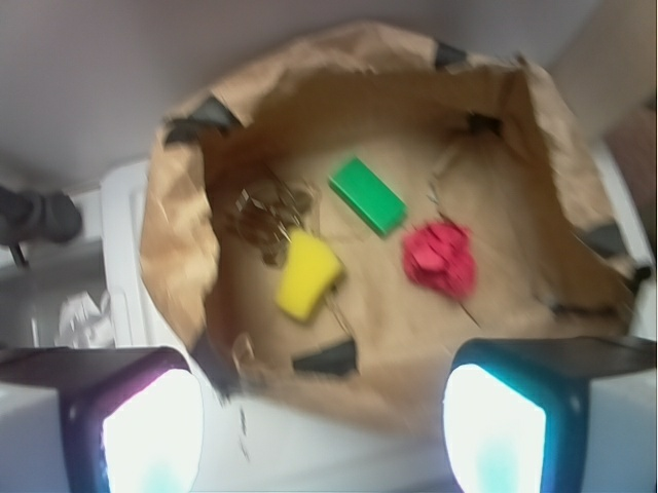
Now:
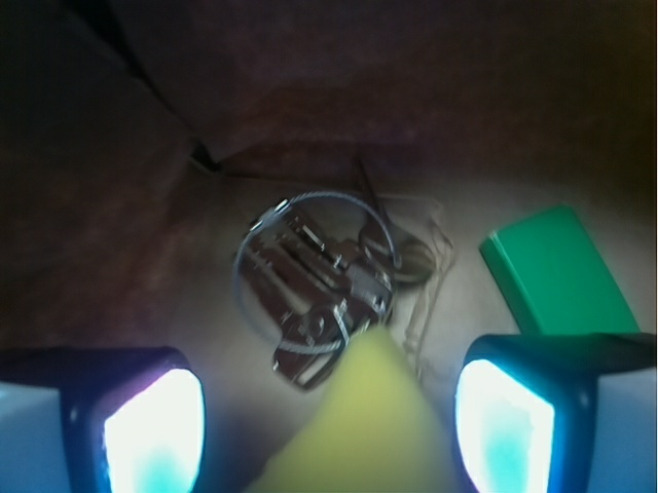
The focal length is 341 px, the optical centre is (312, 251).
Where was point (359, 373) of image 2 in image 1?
[296, 242]
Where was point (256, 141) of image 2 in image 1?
[216, 171]
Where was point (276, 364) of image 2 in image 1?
[264, 262]
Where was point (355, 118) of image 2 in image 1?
[257, 148]
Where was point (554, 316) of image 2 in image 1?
[360, 201]
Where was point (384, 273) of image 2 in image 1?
[293, 208]
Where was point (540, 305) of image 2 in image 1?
[354, 199]
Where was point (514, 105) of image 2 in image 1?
[320, 123]
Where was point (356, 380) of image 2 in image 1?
[296, 244]
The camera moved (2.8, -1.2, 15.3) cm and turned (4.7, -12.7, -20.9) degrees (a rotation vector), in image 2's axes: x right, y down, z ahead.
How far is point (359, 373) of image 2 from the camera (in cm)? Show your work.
In image 1: (296, 242)
Lens distortion: small
Corrected for the turn = (296, 242) rotated by (-4.7, 12.7, 20.9) degrees = (370, 278)
Parallax in y = 278 - 373 = -95 px
Pixels from centre = 278 - 251 = 27 px
Depth = (focal length * move down - pixels from centre * move ahead) / parallax = (341 * (-1.2) - 27 * 15.3) / (-95) = (-409.2 - 413.1) / (-95) = -822.3 / (-95) = 8.7 cm
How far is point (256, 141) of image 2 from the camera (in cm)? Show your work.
In image 1: (216, 171)
Lens distortion: small
Corrected for the turn = (216, 171) rotated by (-4.7, 12.7, 20.9) degrees = (321, 187)
Parallax in x = 321 - 256 = 65 px
Pixels from centre = 321 - 312 = 9 px
Depth = (focal length * move right - pixels from centre * move ahead) / parallax = (341 * 2.8 - 9 * 15.3) / 65 = (954.8 - 137.7) / 65 = 817.1 / 65 = 12.6 cm
